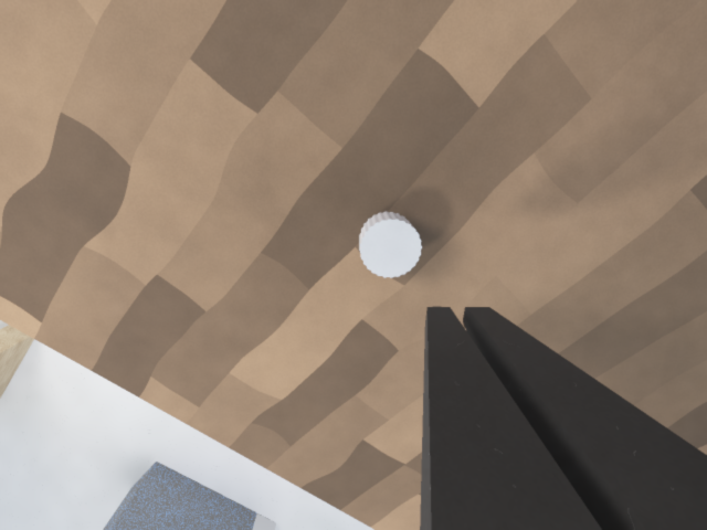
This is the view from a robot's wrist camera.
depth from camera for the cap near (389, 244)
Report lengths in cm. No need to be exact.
12 centimeters
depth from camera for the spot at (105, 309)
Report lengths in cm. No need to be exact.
16 centimeters
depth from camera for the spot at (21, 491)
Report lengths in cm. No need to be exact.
146 centimeters
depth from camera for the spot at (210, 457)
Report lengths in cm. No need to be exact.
135 centimeters
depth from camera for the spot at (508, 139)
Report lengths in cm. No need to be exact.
12 centimeters
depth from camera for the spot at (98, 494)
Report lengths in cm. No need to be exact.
145 centimeters
